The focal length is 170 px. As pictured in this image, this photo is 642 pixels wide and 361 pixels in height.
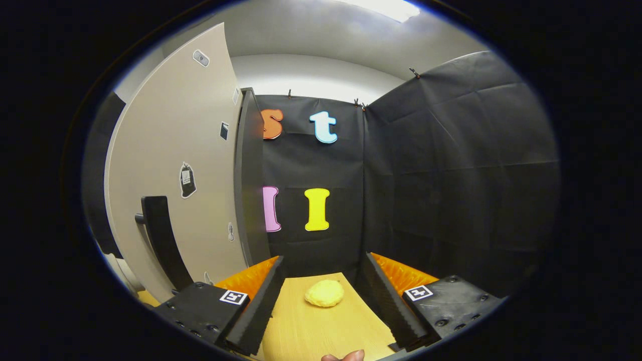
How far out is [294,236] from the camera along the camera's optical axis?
1.019m

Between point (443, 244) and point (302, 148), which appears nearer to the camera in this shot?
point (443, 244)

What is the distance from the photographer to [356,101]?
1.181m

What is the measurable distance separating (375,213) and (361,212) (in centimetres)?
13.2

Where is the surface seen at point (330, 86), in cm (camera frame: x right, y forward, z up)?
(7.8, 117.7, 97.1)

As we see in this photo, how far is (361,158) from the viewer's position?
44.84 inches

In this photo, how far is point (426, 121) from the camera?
0.583 metres

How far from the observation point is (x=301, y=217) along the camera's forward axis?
1.031 meters

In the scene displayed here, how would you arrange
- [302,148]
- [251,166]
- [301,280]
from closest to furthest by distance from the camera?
1. [251,166]
2. [301,280]
3. [302,148]

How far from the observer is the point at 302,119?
1017 mm

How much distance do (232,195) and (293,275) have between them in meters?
0.997

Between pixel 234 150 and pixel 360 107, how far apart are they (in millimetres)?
1145

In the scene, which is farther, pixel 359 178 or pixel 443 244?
pixel 359 178

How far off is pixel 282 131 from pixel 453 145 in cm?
96.0

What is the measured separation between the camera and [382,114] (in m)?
0.898

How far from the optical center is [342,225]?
1106 millimetres

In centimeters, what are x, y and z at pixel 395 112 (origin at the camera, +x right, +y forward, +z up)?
(43.0, 78.0, 47.3)
